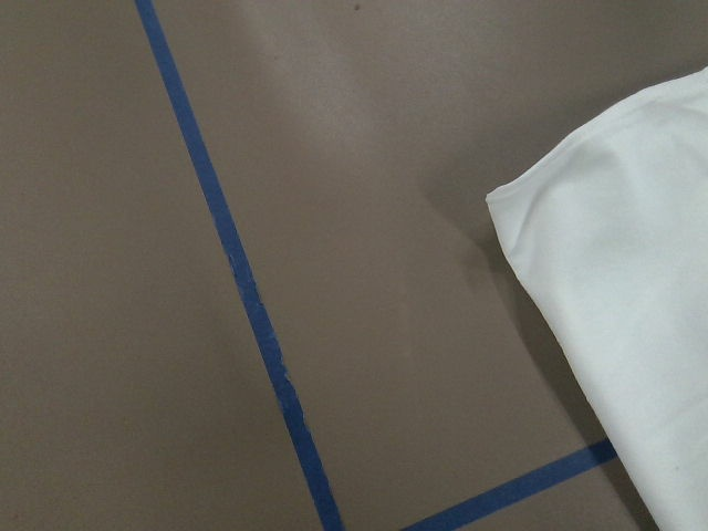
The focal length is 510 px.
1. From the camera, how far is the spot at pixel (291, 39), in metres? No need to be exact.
roughly 0.31 metres
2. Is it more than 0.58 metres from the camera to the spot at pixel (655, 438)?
no
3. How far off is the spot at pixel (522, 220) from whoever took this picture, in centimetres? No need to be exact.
roughly 27 centimetres
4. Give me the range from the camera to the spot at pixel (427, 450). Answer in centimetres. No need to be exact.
roughly 26 centimetres
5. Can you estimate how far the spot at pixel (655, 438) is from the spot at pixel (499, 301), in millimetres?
roughly 97 millimetres
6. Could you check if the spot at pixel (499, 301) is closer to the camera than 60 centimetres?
yes
